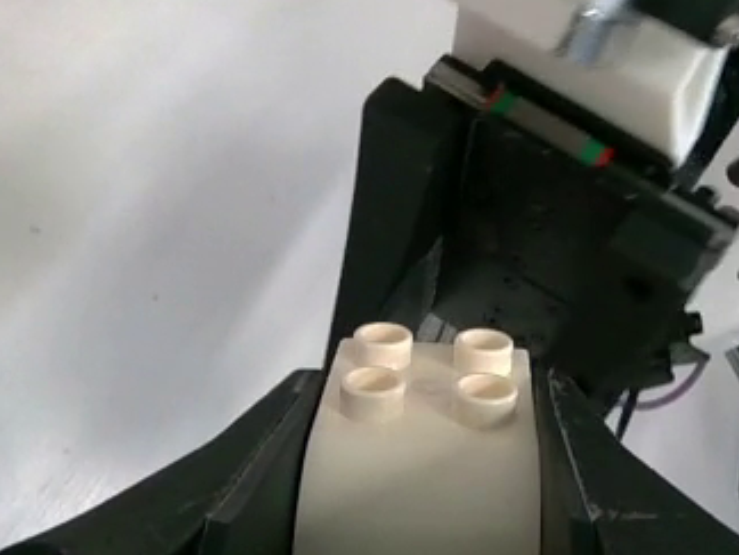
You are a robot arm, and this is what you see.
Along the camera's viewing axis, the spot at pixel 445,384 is 136 millimetres out.
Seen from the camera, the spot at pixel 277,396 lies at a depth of 133 millimetres.
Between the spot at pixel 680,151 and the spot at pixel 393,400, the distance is 102 millimetres.
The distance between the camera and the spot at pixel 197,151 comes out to 470 millimetres.
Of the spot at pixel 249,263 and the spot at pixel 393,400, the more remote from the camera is the spot at pixel 249,263.
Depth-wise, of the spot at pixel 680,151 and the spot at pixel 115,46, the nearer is the spot at pixel 680,151.
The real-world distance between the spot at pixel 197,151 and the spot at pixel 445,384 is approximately 357 millimetres.
